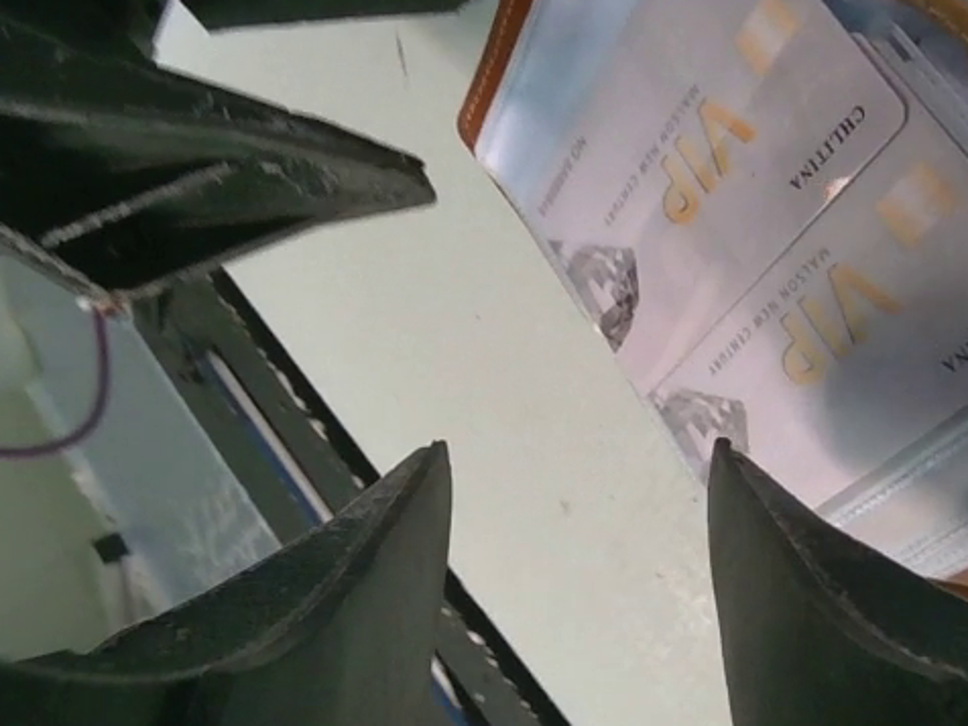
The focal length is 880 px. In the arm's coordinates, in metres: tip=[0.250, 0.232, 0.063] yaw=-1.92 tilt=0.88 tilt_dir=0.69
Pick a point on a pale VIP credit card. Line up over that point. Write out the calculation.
Pale VIP credit card: at (739, 114)
Spot straight below the gripper: (715, 388)
Gap right in the image ≈ -0.002 m
Gap up in the image ≈ 0.052 m
Image right, in the arm's axes = (cos(yaw), sin(yaw)) = (cos(-1.92), sin(-1.92)) = (-0.342, -0.940)
Image up, in the arm's axes = (-sin(yaw), cos(yaw)) = (0.940, -0.342)
Move = gap right × image right + gap up × image up = -0.002 × (-0.342, -0.940) + 0.052 × (0.940, -0.342) = (0.050, -0.016) m
Goal = tip + move = (0.250, 0.232) + (0.050, -0.016) = (0.300, 0.216) m
Length of the move = √(0.050² + (-0.016)²) = 0.052 m
Lined up before the move (within 0.02 m)? 0.052 ≥ 0.02, so no
